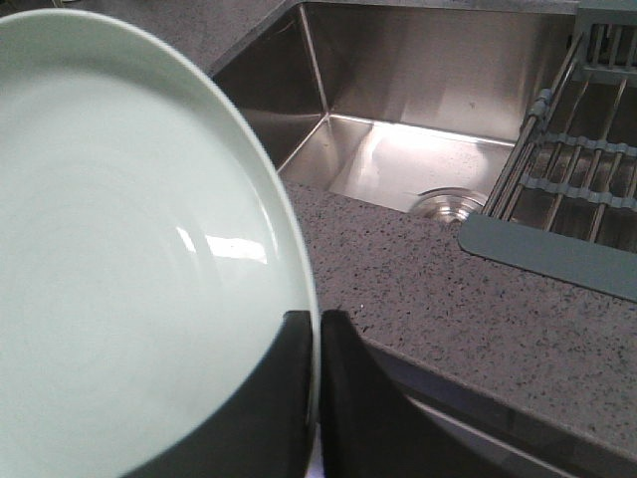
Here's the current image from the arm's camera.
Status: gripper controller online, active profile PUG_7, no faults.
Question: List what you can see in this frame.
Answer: I can see a pale round dish, dark gripper fingers, a speckled countertop, a metal sink with a drain, and a rack with metal rods and grey-green edges.

Question: How much greater is the camera distance to the spot at pixel column 524, row 352 than to the spot at pixel column 370, row 419?
Answer: My estimate is 21.6 cm.

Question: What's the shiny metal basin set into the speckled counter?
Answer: It's a stainless steel sink.

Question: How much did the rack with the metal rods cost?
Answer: Can't tell from a photo.

Question: Straight-line distance, the pale mint-green plate at column 129, row 248 to the spot at pixel column 550, row 54?
Answer: About 57.3 cm apart.

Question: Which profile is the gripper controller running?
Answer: The gripper controller is running profile PUG_7.

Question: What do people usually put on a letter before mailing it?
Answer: A postage stamp and an address.

Question: depth from camera for the pale mint-green plate at column 129, row 248
Answer: Around 15.8 cm.

